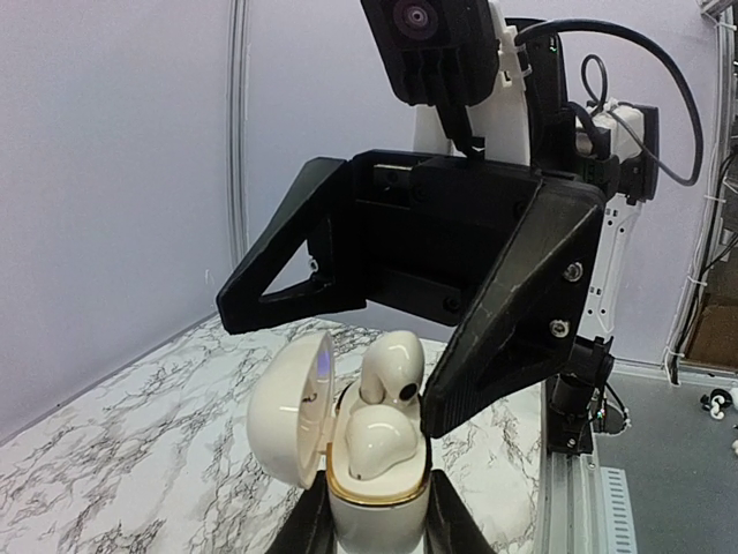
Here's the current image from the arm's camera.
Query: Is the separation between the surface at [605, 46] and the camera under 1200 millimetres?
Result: Yes.
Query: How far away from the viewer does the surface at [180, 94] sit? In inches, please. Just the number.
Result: 27
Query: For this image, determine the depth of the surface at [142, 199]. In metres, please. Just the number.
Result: 0.65
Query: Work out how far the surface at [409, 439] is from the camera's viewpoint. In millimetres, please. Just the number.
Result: 76
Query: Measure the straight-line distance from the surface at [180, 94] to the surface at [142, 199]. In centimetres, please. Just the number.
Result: 24
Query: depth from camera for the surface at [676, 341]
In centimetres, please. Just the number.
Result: 62
